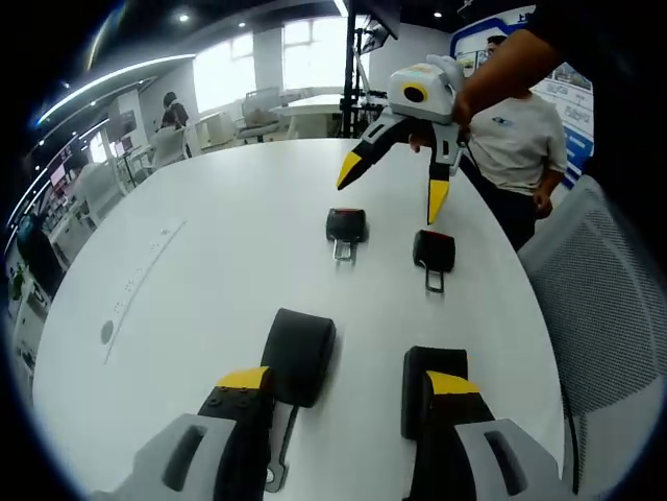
1. Is the point at x=274, y=126 more than 1 meter from where the picture was taken?
yes
2. From this vantage point, how far off is the point at x=220, y=335? A rough figure will do.
0.19 meters
3. How far into the scene is the point at x=516, y=305, counting from the camera? A rough figure will do.
0.21 meters
